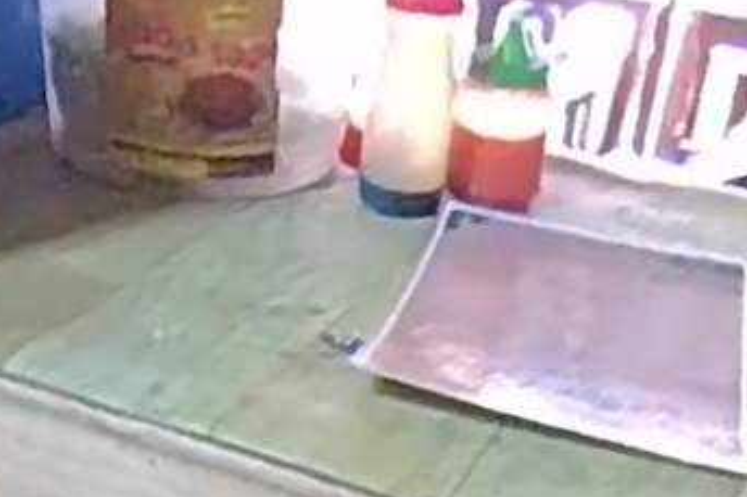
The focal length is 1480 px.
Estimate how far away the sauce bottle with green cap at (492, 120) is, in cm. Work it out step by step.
Opposite edges: (513, 3), (491, 209)
Actual size ≈ 14.1 cm
Apparent size = √((513 − 491)² + (209 − 3)²) = 207 px
Depth = focal length × actual size / apparent size = 1480 × 14.1 / 207 = 100.8 cm
